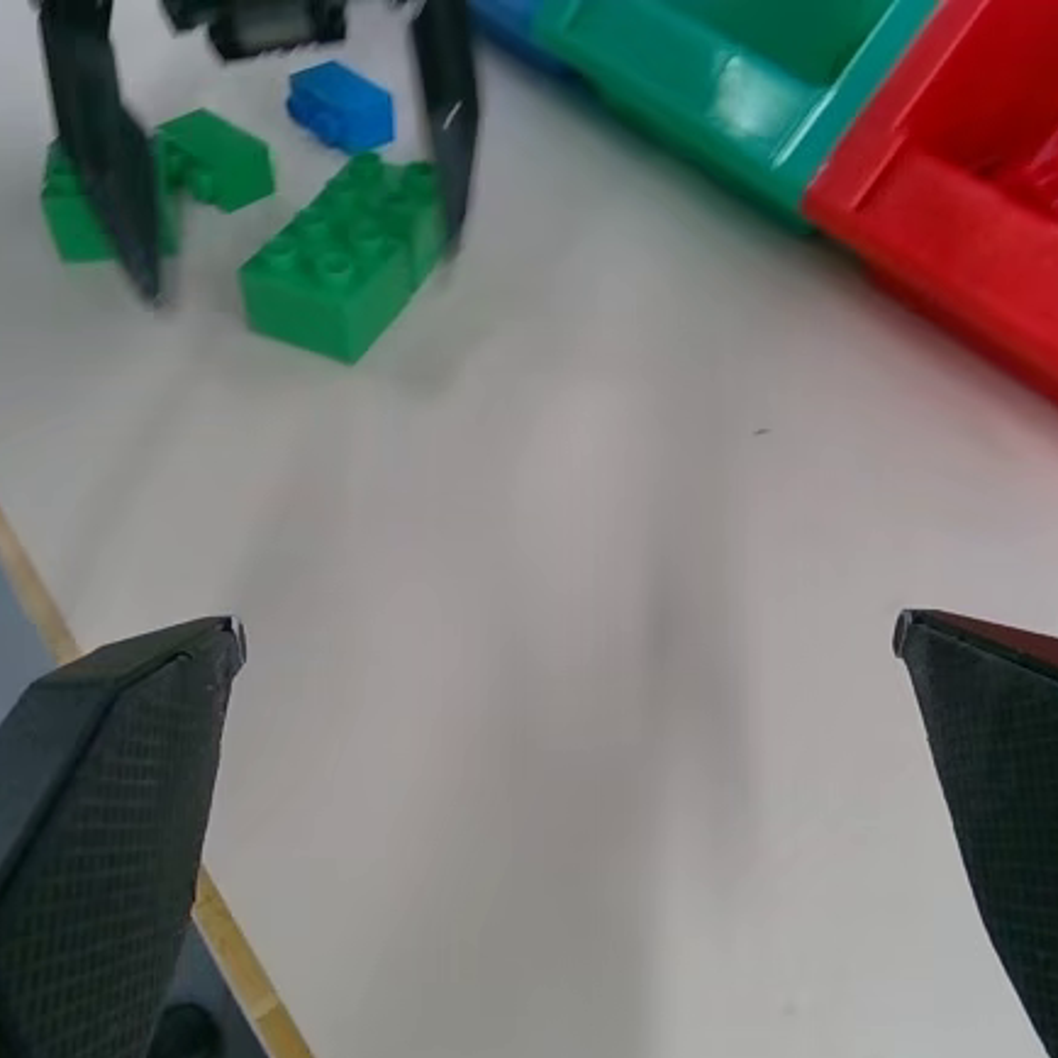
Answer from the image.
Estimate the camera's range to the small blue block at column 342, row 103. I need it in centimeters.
29.8 cm
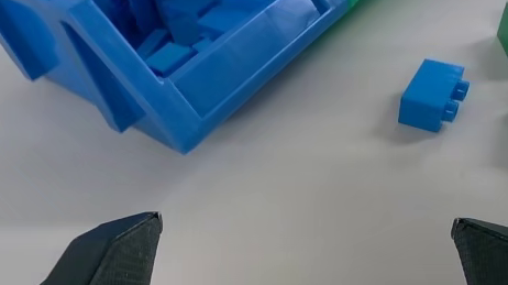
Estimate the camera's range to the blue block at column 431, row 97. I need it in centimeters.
19.2 cm
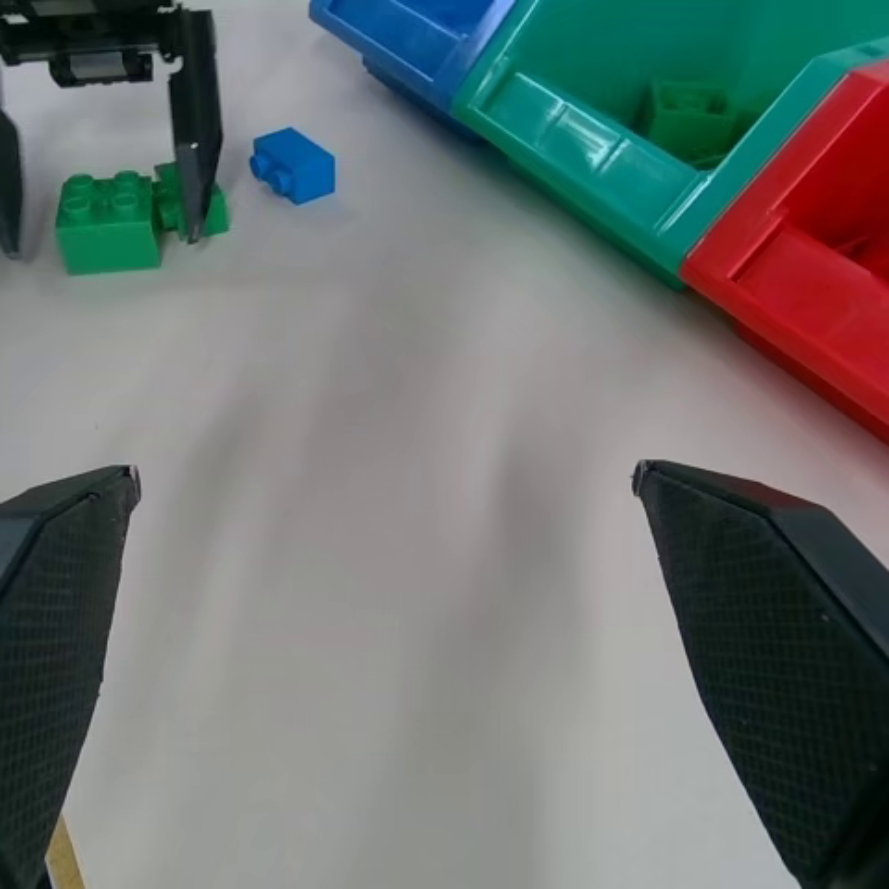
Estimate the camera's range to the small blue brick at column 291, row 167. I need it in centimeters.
27.6 cm
